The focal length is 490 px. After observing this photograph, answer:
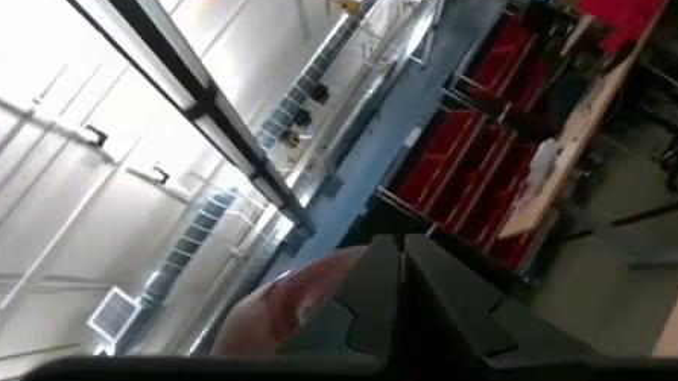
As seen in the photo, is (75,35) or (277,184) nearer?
(75,35)

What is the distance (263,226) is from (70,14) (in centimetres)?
302.2

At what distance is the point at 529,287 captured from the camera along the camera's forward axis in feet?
14.311

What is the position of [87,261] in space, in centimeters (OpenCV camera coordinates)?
(-177.4, 50.2, 350.6)

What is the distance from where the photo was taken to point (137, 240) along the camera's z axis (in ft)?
12.833

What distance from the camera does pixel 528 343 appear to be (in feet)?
0.197

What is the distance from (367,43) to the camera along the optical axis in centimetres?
520.7

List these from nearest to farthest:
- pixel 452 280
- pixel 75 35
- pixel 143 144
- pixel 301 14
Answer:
1. pixel 452 280
2. pixel 75 35
3. pixel 143 144
4. pixel 301 14

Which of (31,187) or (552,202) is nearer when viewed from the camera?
(552,202)

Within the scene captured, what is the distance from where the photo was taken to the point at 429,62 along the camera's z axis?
212.29 inches

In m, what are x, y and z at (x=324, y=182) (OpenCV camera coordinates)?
(-0.153, -0.085, 5.312)

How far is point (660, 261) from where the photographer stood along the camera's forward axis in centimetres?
263.4

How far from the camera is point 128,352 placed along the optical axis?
4120 millimetres

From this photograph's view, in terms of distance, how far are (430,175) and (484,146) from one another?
57.3 cm

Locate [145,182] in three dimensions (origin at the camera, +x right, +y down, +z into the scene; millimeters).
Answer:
(-1411, -57, 3602)

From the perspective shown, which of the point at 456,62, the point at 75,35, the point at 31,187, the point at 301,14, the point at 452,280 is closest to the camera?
the point at 452,280

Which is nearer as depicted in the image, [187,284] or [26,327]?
[26,327]

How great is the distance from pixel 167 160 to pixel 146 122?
539mm

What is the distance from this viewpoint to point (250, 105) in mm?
4275

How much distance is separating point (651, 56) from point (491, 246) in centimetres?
206.6

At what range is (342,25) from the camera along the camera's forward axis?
179.73 inches

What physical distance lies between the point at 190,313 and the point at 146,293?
0.961 meters

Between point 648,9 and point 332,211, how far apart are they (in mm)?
3383
